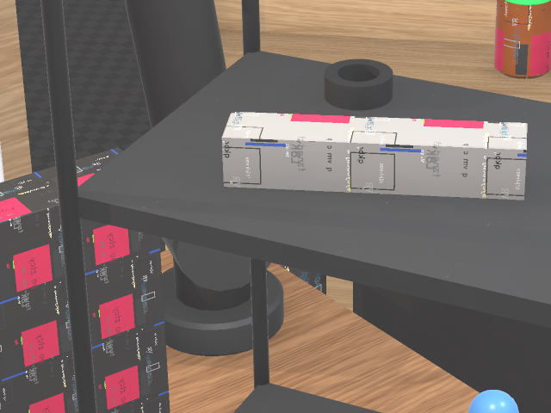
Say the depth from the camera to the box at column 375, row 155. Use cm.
116

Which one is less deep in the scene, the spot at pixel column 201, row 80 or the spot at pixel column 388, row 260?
spot at pixel column 388, row 260

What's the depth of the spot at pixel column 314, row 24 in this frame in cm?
258

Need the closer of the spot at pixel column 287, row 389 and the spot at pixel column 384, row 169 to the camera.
spot at pixel column 384, row 169

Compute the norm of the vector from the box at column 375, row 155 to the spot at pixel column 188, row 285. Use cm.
49

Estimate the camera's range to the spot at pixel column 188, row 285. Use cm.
162

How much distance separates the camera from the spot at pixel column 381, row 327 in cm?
198

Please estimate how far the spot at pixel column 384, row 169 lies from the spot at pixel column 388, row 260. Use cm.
9

